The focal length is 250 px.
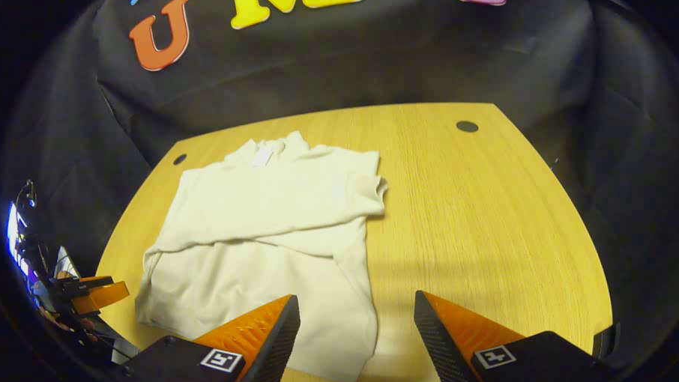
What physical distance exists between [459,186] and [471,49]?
461 millimetres

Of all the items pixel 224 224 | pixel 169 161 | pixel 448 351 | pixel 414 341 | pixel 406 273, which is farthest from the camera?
pixel 169 161

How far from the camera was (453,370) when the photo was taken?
6.3 cm

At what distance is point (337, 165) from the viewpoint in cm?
47.9

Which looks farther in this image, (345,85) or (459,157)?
(345,85)

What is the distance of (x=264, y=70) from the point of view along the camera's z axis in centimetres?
60.2

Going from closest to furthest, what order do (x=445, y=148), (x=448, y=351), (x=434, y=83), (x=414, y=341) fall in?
(x=448, y=351) → (x=414, y=341) → (x=445, y=148) → (x=434, y=83)

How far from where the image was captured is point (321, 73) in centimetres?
60.3

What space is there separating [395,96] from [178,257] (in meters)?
0.702

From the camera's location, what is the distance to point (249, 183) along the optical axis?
48.7 cm

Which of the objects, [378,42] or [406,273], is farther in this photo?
[378,42]

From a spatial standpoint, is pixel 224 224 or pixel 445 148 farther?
pixel 445 148

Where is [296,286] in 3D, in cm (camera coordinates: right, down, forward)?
(-6.1, 14.7, 30.2)

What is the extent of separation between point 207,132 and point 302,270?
29.90 inches

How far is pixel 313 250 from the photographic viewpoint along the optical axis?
33.6 cm

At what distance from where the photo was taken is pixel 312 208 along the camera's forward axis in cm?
39.5

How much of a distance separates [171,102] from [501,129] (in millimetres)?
1076

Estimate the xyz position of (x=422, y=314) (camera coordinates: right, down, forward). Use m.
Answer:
(0.051, 0.088, 0.126)

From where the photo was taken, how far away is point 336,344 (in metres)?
0.232

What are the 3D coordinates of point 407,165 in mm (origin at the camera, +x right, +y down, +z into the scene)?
(132, -58, 456)

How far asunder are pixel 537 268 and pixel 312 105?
719mm

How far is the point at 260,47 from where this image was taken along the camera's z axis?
1.767 feet

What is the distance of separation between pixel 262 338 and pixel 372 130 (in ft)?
1.819
